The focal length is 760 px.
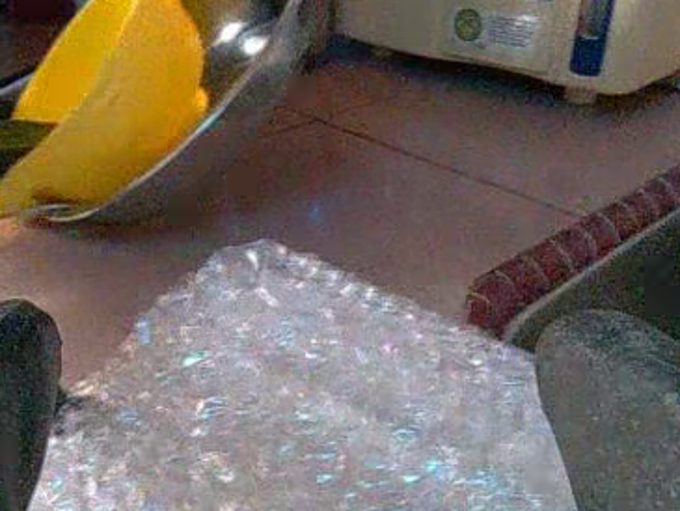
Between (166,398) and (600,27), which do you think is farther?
(600,27)

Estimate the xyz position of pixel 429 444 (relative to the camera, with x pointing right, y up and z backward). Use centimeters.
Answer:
(2.0, -4.4, -17.3)

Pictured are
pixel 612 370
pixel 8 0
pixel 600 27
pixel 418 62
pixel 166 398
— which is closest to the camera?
pixel 612 370

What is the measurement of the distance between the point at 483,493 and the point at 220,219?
0.22m

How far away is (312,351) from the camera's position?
0.20 m

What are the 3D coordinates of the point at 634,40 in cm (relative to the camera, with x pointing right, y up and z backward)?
(15.9, 11.7, -43.6)

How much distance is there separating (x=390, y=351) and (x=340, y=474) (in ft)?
0.13

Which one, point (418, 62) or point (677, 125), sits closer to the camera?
point (677, 125)

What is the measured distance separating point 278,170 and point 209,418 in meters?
0.23

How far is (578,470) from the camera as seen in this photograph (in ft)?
0.31

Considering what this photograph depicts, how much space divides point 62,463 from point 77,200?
16.5 centimetres

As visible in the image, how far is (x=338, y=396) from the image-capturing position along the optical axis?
19.0cm

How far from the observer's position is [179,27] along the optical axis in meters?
0.31

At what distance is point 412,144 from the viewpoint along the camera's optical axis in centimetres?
43.5

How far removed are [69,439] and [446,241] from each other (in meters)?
0.20

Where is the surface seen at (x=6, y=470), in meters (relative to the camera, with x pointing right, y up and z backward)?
(-0.036, -0.023, -0.075)

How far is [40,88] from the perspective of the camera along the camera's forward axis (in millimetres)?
354

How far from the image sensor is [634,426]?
81 millimetres

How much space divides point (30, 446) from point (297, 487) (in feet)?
0.31

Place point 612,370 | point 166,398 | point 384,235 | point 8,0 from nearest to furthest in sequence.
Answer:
point 612,370
point 166,398
point 384,235
point 8,0

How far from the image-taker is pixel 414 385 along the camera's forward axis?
0.19 m

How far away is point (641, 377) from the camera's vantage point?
81mm

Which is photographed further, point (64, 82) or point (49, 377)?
point (64, 82)
